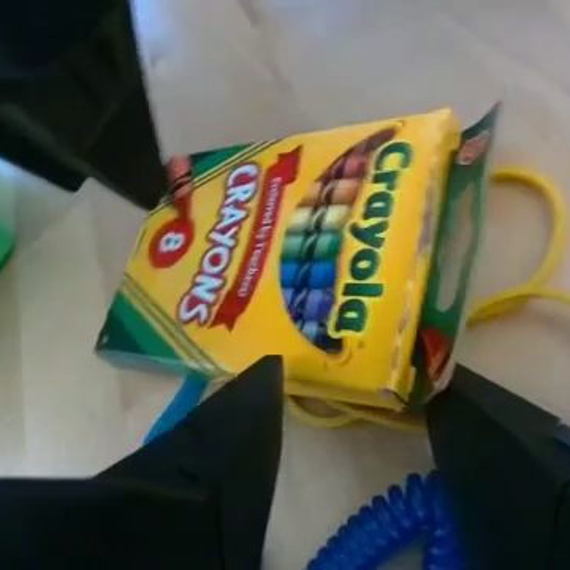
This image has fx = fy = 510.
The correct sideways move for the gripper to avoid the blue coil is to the left.
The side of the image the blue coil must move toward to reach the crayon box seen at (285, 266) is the left.
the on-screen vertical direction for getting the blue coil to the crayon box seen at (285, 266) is up
